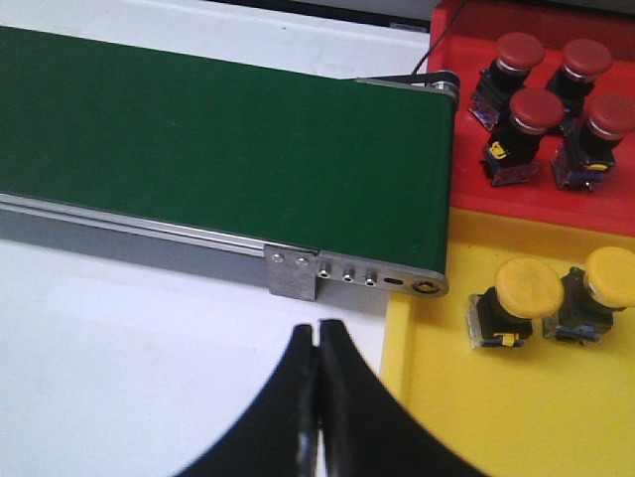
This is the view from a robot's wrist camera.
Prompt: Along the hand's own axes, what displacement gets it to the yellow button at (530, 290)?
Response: 11.7 cm to the right, 5.9 cm down and 14.8 cm forward

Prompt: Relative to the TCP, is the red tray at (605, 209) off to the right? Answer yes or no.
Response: yes

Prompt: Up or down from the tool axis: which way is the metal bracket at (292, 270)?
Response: down

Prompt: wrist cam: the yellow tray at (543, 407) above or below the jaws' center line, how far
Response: 14.8 cm down

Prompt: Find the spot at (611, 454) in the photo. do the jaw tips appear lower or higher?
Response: higher

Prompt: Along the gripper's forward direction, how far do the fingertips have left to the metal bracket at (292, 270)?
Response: 18.8 cm

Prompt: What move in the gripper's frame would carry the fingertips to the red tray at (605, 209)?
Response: 23.0 cm to the right, 5.5 cm down and 28.1 cm forward

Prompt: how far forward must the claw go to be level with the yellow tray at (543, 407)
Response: 15.9 cm

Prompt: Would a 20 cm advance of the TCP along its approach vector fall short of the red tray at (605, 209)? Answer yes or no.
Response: yes

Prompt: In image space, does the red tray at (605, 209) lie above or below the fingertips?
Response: above

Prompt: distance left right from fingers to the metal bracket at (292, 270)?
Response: 1.9 cm to the left

